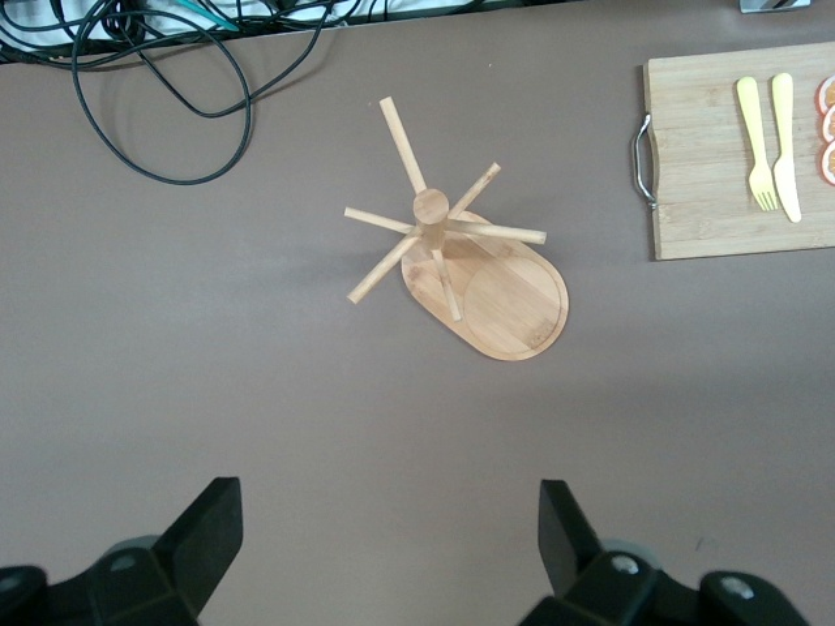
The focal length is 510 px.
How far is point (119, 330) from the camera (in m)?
0.646
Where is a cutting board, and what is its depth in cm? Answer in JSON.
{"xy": [709, 215], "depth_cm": 60.3}
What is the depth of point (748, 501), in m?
0.629
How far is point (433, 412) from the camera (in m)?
0.638
